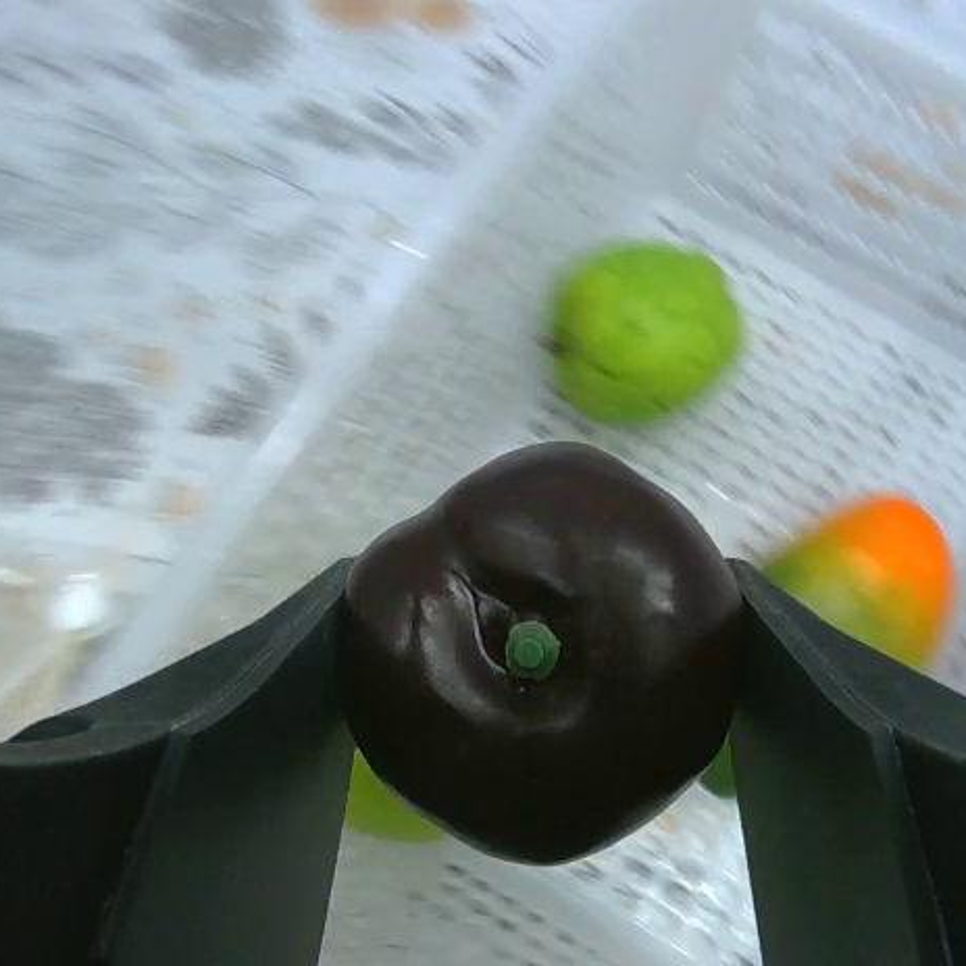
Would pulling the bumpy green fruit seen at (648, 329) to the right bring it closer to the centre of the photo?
no

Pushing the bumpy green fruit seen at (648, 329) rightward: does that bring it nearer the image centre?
no

